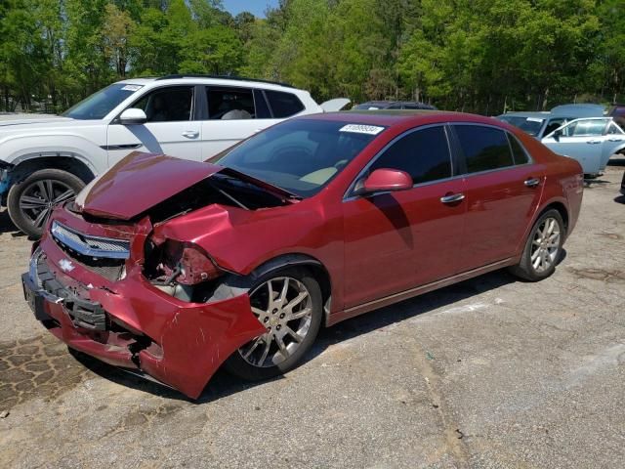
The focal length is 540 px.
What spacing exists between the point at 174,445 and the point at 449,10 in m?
33.0

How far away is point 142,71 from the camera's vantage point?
41.2 m

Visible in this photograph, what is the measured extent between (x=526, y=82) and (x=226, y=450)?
3174cm

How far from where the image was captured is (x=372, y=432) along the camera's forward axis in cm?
296

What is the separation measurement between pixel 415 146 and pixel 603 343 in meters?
2.09

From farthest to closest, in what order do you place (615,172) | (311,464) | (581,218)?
(615,172), (581,218), (311,464)

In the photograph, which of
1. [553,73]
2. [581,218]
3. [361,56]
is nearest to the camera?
[581,218]

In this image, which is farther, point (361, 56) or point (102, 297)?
point (361, 56)

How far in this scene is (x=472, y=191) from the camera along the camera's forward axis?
4.43m

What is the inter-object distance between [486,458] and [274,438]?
110cm

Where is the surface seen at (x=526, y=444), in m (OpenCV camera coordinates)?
(1.15, 1.12, 2.91)

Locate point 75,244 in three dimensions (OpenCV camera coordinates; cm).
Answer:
(-145, 6, 333)

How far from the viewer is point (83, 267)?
3242mm

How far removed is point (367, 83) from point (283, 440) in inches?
1546

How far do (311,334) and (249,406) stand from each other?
658mm

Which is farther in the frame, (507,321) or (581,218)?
(581,218)

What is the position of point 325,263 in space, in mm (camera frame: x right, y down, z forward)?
(86, 188, 3545)

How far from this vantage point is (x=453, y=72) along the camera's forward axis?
32188mm

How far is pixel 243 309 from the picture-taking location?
120 inches

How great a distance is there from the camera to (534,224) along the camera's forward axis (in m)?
5.20

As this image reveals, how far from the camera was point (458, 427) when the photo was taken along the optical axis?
3.04 metres

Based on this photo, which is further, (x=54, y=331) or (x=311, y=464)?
(x=54, y=331)

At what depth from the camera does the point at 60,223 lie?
11.8ft
